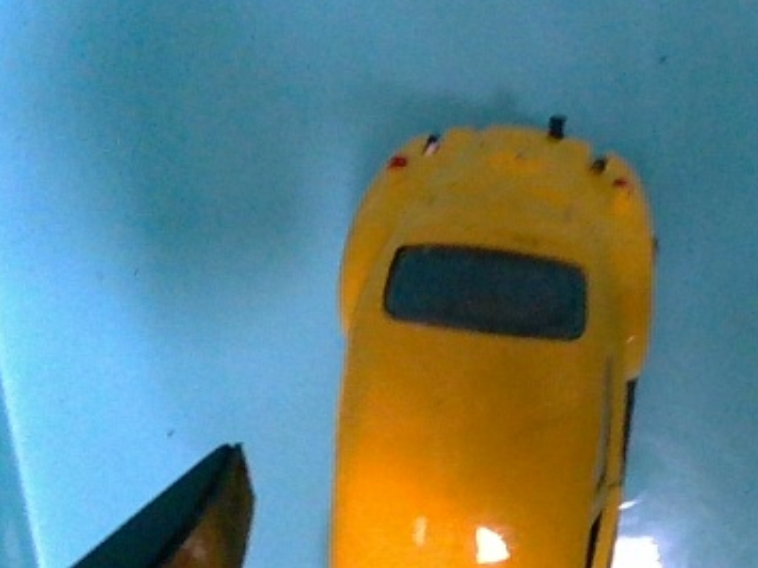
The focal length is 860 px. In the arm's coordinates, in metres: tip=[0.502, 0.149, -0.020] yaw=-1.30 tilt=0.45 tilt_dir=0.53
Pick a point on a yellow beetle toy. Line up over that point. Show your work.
Yellow beetle toy: pixel (487, 432)
Where the gripper would land: (571, 452)
Error right in the image ≈ -0.009 m
Error up in the image ≈ 0.004 m
Image right, in the arm's axes = (cos(yaw), sin(yaw)) = (cos(-1.30), sin(-1.30)) = (0.267, -0.964)
Image up, in the arm's axes = (-sin(yaw), cos(yaw)) = (0.964, 0.267)
Move = error right × image right + error up × image up = -0.009 × (0.267, -0.964) + 0.004 × (0.964, 0.267) = (0.001, 0.010) m
Target = tip + move = (0.502, 0.149) + (0.001, 0.010) = (0.503, 0.159) m
Length of the move = √(0.001² + 0.010²) = 0.010 m
Lined up before moving (within 0.02 m)? 0.010 < 0.02, so yes
